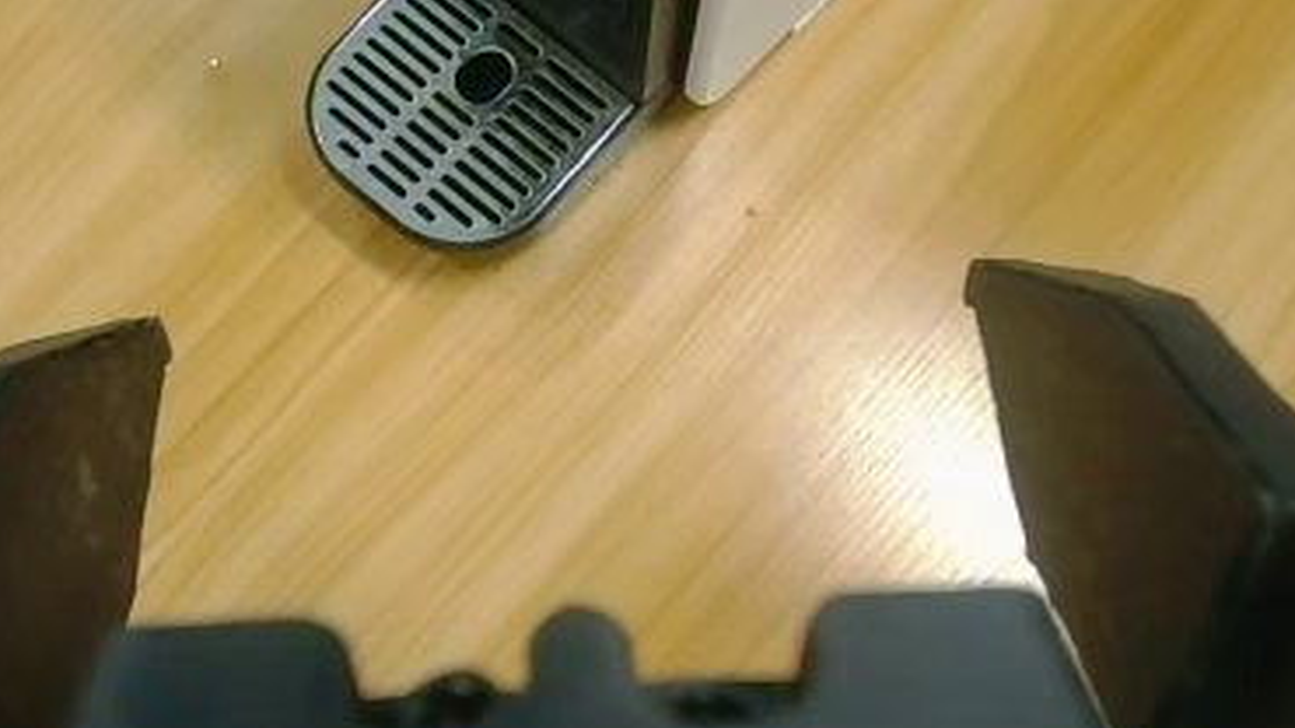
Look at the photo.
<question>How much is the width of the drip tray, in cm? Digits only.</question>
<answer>8.2</answer>
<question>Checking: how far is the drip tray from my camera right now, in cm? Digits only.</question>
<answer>31.1</answer>
